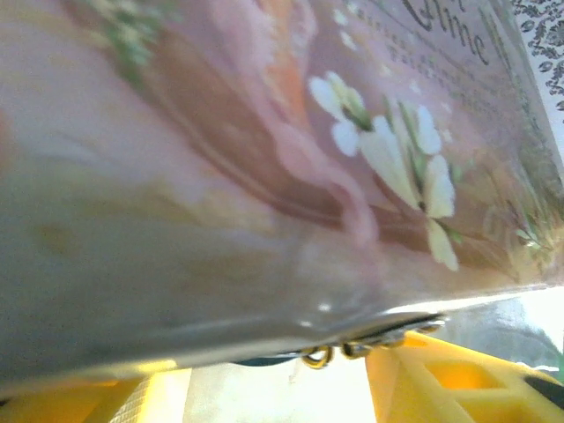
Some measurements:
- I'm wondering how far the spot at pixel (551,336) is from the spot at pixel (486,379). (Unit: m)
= 0.353
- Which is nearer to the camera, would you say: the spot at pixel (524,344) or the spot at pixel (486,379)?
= spot at pixel (486,379)
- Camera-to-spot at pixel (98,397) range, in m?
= 0.058
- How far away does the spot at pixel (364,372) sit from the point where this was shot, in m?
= 0.157
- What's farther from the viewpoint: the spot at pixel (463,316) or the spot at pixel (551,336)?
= spot at pixel (551,336)
